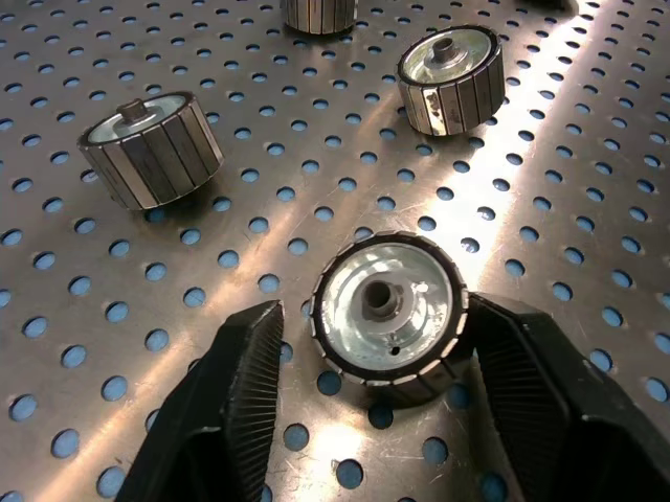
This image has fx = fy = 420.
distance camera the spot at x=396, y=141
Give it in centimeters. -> The spot at x=396, y=141 sits about 15.7 cm away.
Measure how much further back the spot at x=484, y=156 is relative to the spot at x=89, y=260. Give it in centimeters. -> The spot at x=484, y=156 is farther by 2.8 cm.
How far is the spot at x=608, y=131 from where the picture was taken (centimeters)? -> I'd estimate 16.3 cm.
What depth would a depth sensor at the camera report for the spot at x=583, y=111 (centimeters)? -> 17.2 cm from the camera.
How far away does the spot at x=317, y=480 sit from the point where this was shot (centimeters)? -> Estimated at 9.5 cm.
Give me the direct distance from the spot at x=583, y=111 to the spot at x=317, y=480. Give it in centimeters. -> Around 17.4 cm, point to point.
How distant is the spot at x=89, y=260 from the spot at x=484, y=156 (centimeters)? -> About 13.9 cm apart.
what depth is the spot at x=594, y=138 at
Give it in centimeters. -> 16.1 cm from the camera.
